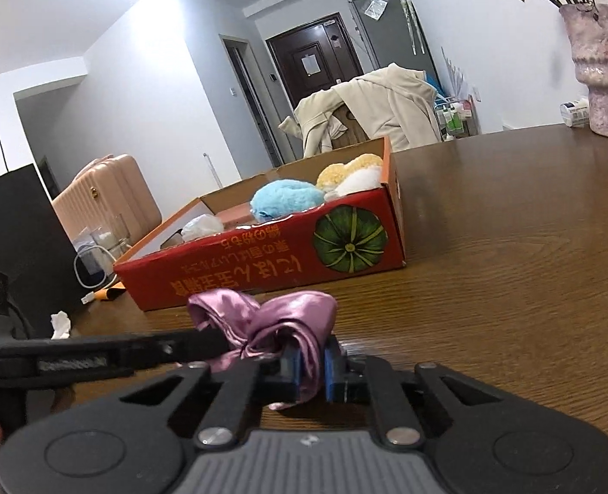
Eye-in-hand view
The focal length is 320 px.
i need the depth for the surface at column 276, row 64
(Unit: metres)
about 4.249 metres
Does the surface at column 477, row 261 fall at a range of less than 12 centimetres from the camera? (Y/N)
N
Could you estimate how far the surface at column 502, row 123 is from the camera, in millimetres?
about 1204 millimetres
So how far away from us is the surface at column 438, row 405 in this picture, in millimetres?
about 65 millimetres
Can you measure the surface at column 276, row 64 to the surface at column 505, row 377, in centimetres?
about 502.6 centimetres
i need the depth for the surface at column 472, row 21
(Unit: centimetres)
about 102.5 centimetres
